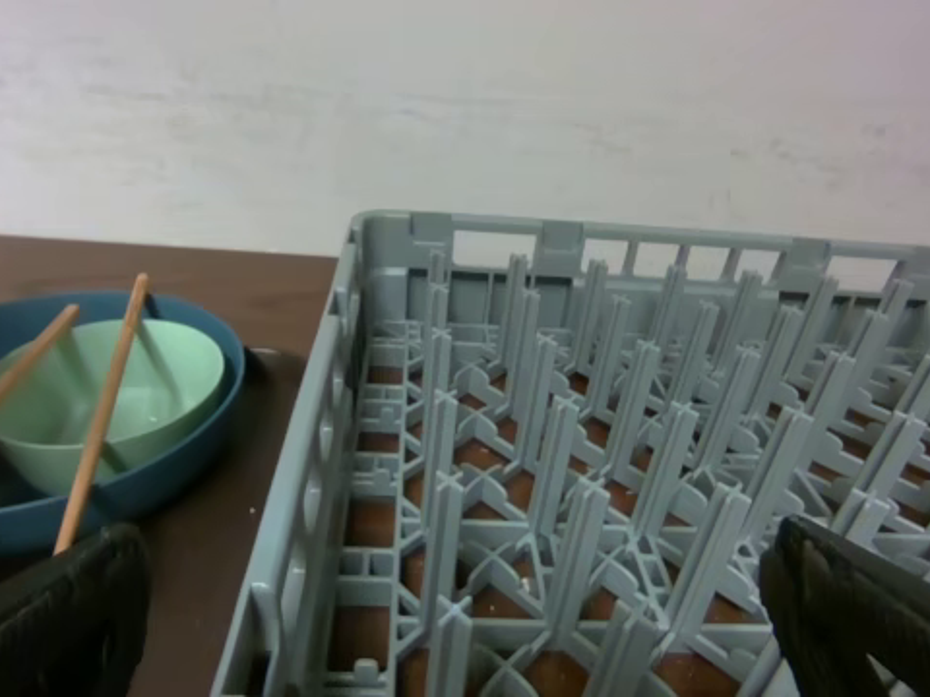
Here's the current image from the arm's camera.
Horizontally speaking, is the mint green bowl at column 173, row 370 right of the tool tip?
Nope.
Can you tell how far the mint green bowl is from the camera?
376 mm.
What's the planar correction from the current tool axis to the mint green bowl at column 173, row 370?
165 mm to the left and 99 mm down.
